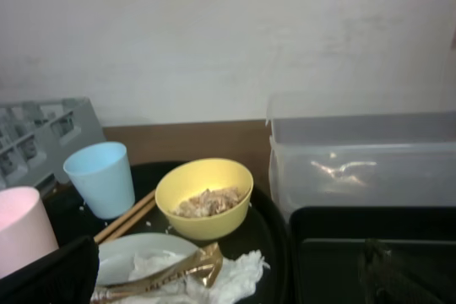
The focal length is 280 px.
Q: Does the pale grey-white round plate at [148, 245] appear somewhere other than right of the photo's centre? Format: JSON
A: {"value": "yes"}
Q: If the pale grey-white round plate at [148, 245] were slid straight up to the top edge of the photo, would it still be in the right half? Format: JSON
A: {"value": "no"}
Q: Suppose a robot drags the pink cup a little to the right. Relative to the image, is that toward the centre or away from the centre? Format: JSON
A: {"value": "toward the centre"}
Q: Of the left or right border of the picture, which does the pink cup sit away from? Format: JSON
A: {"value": "right"}
